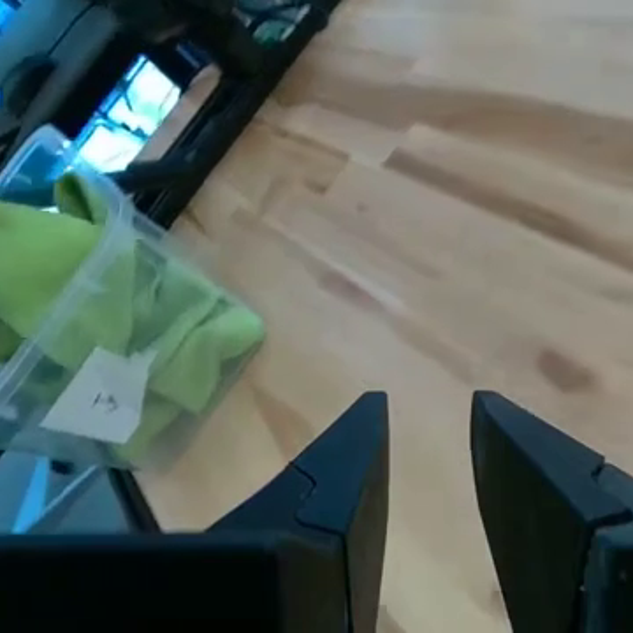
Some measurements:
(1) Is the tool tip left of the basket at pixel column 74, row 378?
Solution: Nope
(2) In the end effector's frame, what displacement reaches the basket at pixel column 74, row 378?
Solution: Left by 198 mm, down by 100 mm, forward by 214 mm
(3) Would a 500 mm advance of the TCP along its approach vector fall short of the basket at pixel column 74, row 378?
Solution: Nope
